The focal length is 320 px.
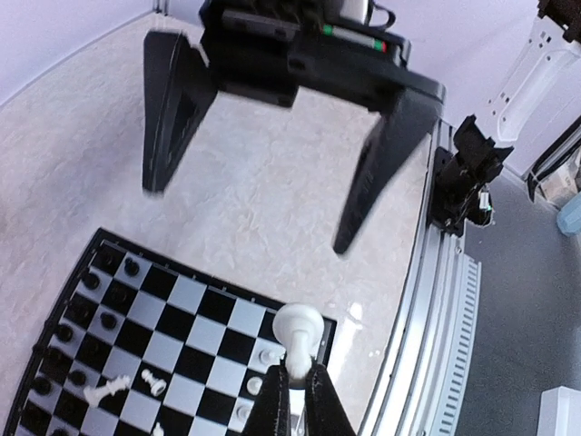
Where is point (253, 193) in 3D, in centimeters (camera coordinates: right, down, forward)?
(-4.9, -3.3, 41.1)

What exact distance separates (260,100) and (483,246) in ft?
1.530

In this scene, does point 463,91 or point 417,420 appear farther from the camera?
point 463,91

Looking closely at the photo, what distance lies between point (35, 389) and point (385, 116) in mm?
351

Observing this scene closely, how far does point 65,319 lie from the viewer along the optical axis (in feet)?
0.828

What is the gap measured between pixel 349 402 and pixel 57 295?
334 mm

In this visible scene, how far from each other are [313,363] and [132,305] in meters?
0.256

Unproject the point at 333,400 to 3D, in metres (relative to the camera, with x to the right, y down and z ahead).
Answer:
(0.010, 0.045, 0.071)

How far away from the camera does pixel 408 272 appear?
41.1cm

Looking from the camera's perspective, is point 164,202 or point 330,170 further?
point 330,170

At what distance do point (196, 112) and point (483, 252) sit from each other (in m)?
0.491

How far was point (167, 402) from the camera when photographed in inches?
9.61

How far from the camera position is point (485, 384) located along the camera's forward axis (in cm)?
33.9

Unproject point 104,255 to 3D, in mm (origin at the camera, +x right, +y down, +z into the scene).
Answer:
(-195, 39, 294)

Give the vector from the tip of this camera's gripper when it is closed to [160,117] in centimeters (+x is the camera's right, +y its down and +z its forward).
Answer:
(-5.7, -9.4, 3.0)

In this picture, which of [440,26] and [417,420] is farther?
[440,26]

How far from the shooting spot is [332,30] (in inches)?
4.61

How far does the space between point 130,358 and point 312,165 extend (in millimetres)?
346

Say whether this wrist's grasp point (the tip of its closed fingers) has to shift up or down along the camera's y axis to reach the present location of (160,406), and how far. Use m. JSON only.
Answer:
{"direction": "down", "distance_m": 0.120}

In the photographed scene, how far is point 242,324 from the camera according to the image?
0.997 feet

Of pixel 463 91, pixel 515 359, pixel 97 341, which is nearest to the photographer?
pixel 97 341

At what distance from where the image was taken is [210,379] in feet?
0.877

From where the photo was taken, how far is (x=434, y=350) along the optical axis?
1.160ft

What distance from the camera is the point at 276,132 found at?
48.3cm

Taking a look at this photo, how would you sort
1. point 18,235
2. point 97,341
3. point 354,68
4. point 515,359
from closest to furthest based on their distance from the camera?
point 354,68, point 97,341, point 18,235, point 515,359

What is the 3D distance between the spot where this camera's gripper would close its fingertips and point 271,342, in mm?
221

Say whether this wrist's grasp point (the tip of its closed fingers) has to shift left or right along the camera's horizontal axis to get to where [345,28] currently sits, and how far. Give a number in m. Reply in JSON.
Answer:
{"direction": "right", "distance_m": 0.021}
